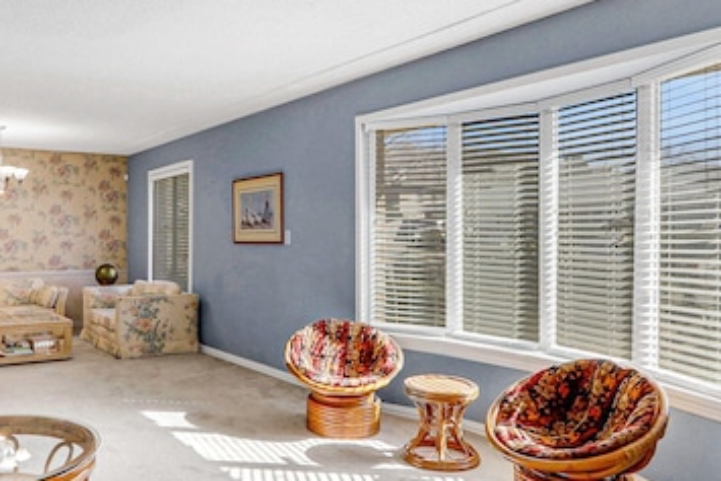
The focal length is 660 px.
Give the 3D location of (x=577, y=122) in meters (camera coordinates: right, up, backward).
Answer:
(1.21, 0.68, -3.97)

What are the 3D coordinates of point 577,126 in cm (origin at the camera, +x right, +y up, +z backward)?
(121, 66, -397)

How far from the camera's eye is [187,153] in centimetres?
727

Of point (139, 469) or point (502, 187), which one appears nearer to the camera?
point (139, 469)

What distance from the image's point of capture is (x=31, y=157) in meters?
7.95

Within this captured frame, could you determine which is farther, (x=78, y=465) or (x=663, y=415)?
(x=663, y=415)

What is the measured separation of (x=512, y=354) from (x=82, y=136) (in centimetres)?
545

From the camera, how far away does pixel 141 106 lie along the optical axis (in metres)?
5.60

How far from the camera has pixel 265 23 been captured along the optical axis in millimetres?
3511

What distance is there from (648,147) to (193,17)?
2.42 metres

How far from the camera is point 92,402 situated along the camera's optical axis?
185 inches

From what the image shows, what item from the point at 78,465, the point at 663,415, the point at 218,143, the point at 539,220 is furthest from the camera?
the point at 218,143

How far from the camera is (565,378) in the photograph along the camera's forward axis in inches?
134

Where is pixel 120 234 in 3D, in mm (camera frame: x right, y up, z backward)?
(-3348, 82, -8761)

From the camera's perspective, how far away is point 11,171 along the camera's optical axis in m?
6.42

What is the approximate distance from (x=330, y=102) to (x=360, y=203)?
0.91 m

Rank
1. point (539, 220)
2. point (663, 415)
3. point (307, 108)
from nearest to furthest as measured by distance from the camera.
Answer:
1. point (663, 415)
2. point (539, 220)
3. point (307, 108)

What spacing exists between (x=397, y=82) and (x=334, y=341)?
1.85m

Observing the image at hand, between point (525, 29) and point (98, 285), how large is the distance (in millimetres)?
6642

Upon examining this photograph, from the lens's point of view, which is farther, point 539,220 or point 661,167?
point 539,220

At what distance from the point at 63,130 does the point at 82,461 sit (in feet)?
17.3

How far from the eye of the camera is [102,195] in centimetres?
858

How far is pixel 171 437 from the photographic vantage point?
4006 millimetres
